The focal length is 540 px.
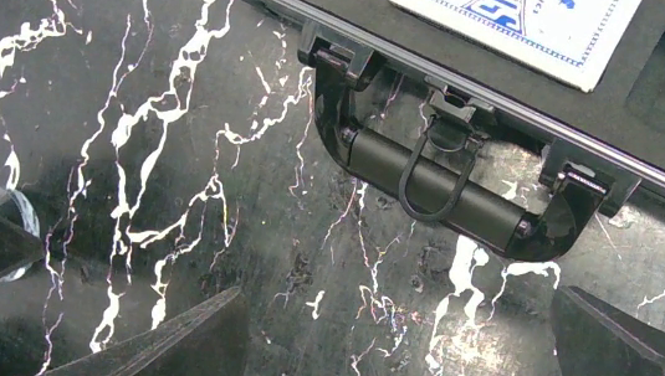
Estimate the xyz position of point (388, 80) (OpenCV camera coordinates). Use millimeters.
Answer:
(30, -56, 283)

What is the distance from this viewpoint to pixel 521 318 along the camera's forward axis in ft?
0.819

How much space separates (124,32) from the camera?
1.149 feet

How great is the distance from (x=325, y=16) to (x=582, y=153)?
123mm

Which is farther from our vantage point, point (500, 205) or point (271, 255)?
point (271, 255)

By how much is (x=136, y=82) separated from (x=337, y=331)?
192 millimetres

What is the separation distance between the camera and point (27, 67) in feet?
1.239

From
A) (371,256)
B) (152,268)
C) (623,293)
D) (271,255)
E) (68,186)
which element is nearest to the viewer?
(623,293)

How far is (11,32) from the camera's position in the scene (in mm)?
384

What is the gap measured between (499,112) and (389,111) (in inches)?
3.02

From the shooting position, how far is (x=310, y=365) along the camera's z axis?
291 mm

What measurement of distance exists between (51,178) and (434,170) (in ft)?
0.826

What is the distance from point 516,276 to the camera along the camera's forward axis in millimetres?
252

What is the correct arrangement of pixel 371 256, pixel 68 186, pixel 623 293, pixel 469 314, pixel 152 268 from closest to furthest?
pixel 623 293 → pixel 469 314 → pixel 371 256 → pixel 152 268 → pixel 68 186

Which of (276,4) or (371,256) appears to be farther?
(371,256)

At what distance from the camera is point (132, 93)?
346mm

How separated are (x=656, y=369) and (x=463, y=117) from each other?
149 millimetres

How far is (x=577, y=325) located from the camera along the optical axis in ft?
0.389

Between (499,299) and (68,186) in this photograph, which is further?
(68,186)

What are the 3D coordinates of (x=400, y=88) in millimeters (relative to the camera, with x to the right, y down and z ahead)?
(36, -51, 281)

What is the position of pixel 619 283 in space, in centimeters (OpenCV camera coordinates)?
(13.4, 4.4, 23.4)

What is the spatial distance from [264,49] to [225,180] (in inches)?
3.01

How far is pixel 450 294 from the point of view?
264mm
